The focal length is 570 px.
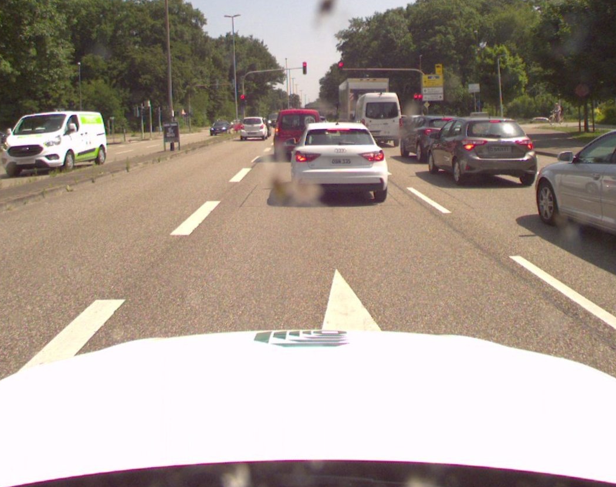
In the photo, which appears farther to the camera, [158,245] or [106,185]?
[106,185]

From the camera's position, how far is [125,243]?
7.11m

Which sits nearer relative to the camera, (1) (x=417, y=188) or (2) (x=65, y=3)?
(1) (x=417, y=188)

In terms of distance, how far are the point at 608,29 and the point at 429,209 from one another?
19.5 metres

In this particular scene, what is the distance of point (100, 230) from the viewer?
307 inches

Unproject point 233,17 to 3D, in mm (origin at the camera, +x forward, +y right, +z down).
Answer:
(46457, -6527, -19141)

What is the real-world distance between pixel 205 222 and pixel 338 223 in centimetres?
191

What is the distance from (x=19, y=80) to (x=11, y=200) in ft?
123

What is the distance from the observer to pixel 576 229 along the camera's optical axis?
25.2ft

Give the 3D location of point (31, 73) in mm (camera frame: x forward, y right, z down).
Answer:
(38561, -19779, -11880)

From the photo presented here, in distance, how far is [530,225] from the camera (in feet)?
26.1

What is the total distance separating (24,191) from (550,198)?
9.23m

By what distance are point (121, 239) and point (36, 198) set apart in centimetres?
422

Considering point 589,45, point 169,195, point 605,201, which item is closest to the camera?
point 605,201

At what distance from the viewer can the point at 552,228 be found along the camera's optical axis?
7.86 meters

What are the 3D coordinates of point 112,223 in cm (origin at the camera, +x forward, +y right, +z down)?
(838, -285, -31)

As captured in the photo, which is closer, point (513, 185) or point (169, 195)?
point (169, 195)

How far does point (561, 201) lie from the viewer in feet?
25.4

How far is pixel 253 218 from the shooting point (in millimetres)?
8693

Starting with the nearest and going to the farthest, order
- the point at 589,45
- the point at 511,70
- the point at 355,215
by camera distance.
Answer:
the point at 355,215 < the point at 589,45 < the point at 511,70

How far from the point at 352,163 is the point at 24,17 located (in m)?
22.6

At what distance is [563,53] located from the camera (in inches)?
1158

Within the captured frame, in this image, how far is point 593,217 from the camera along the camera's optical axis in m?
6.93
